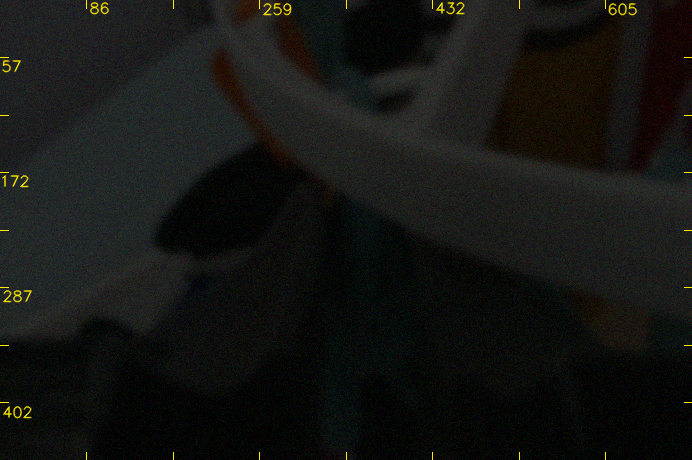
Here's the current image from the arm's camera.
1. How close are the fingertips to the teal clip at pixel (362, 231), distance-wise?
around 1.7 cm
